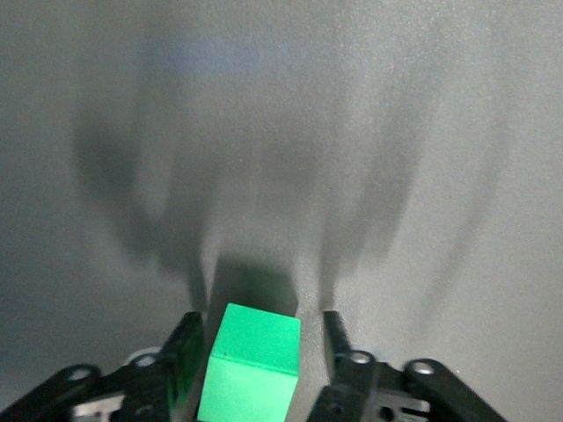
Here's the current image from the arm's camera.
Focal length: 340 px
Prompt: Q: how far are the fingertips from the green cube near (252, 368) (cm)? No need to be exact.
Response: Close to 4 centimeters.

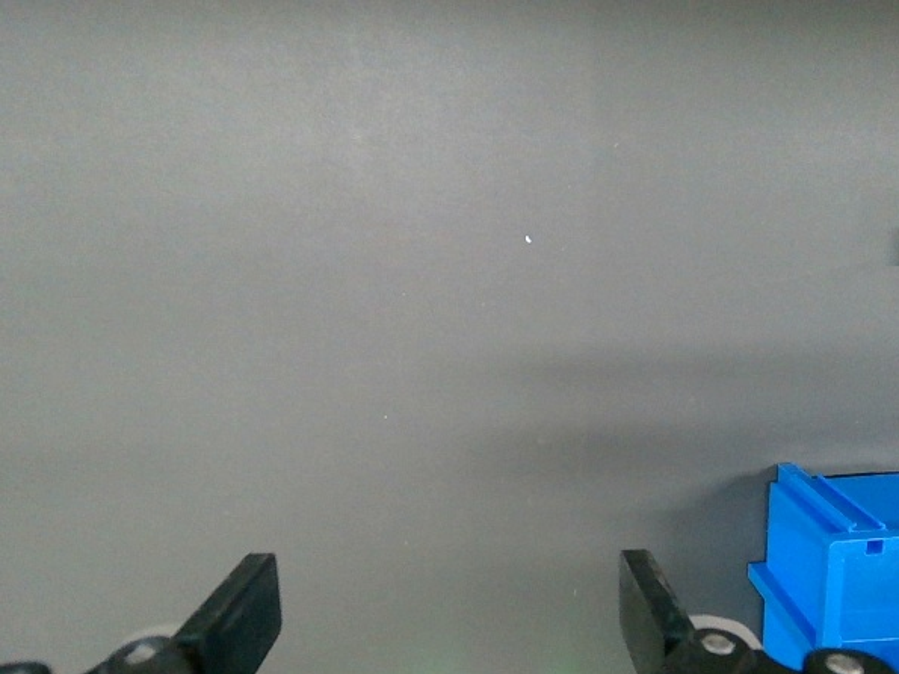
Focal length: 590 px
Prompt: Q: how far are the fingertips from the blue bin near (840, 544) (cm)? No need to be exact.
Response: Close to 44 centimeters.

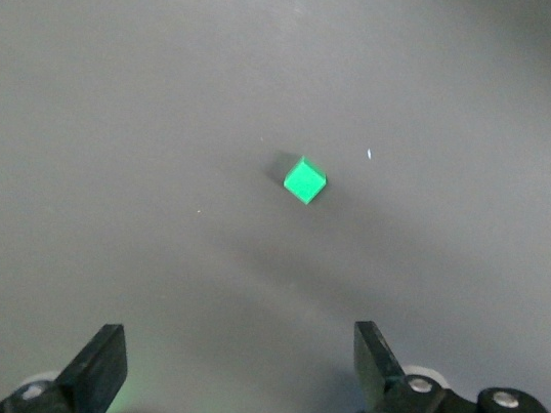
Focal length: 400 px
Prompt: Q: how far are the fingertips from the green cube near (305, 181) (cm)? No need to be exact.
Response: Close to 33 centimeters.

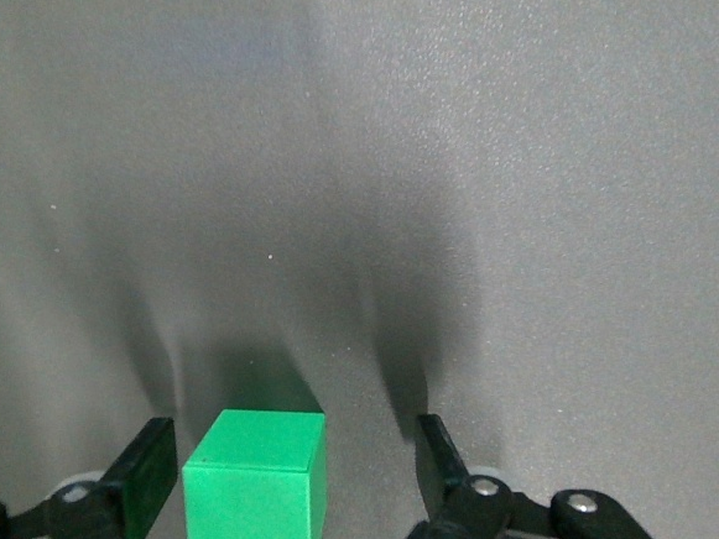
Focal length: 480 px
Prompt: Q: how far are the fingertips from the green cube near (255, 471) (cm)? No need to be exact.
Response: Close to 4 centimeters.

